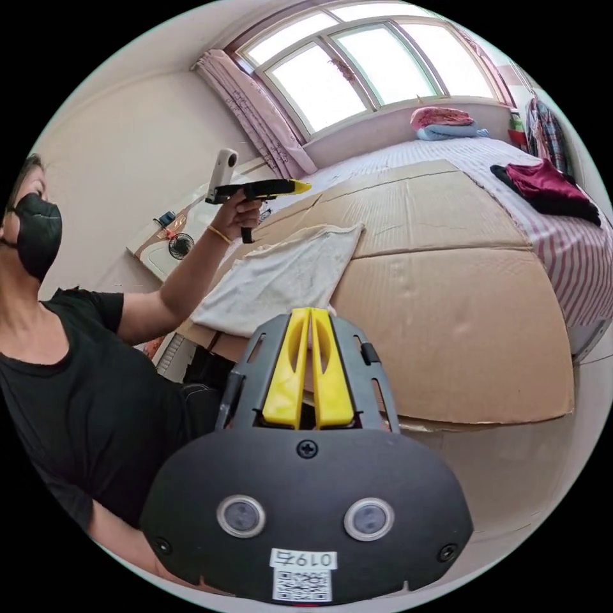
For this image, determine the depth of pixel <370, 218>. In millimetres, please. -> 584 millimetres
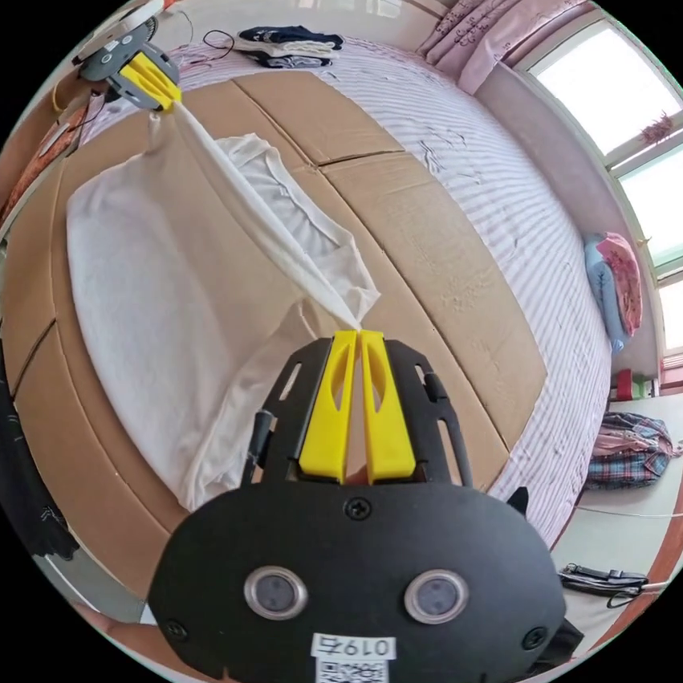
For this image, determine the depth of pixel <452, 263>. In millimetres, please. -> 610 millimetres
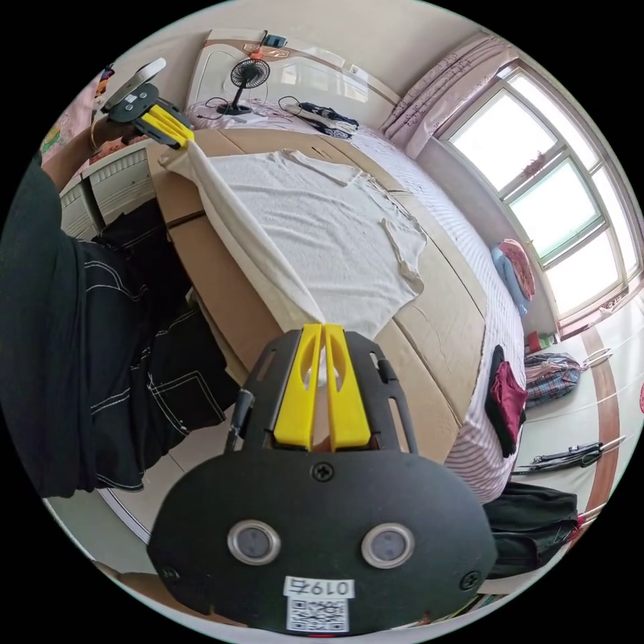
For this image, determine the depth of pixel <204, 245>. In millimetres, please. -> 346 millimetres
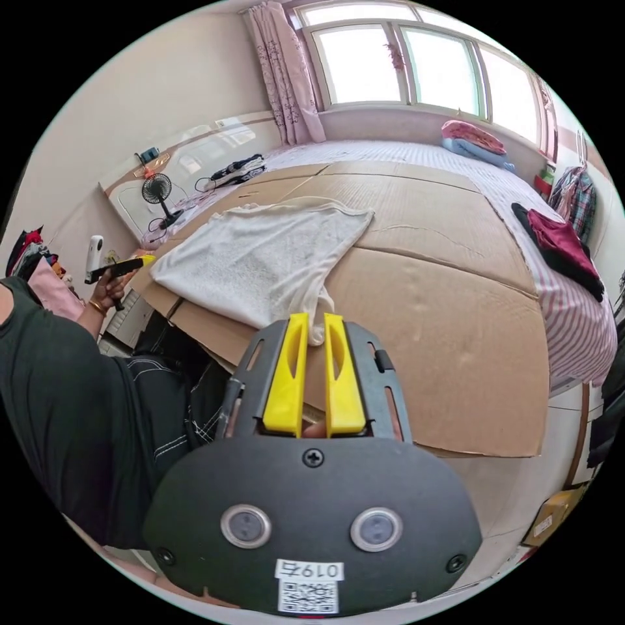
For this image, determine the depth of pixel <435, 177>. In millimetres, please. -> 680 millimetres
